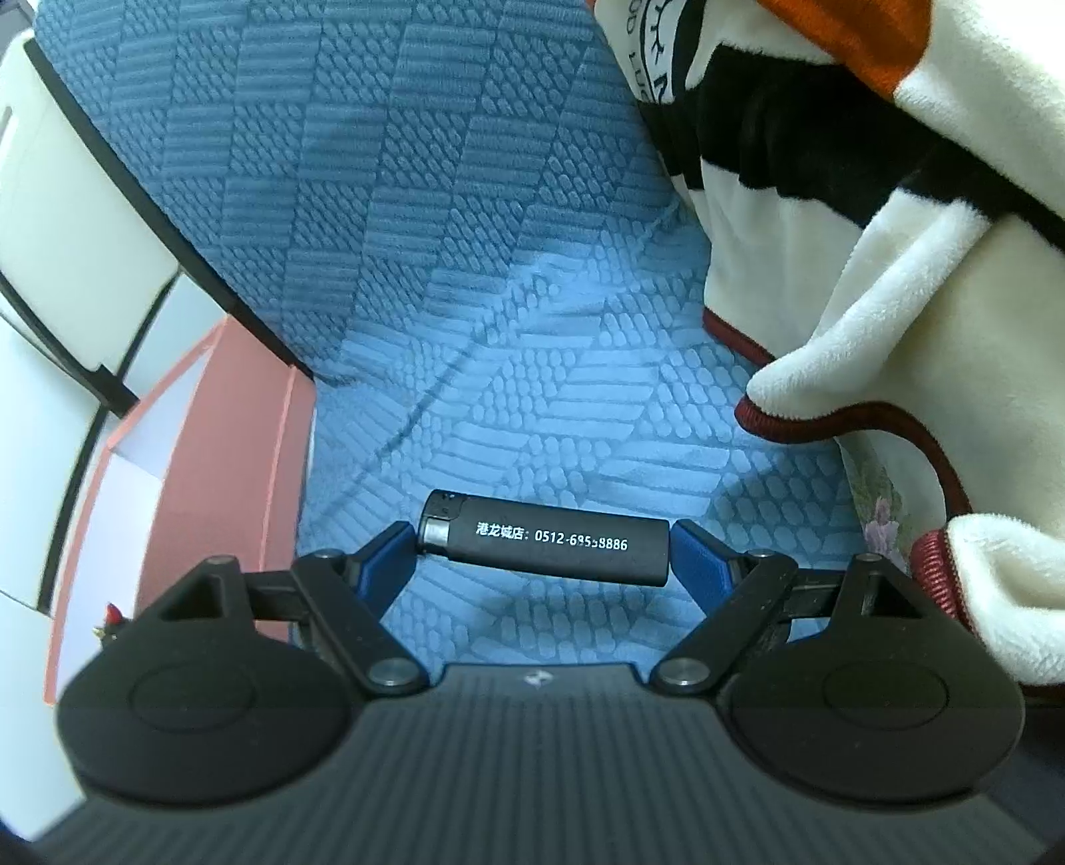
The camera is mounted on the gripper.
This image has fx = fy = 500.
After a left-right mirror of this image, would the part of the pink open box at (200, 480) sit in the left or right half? right
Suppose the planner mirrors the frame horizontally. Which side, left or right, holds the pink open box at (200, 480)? right
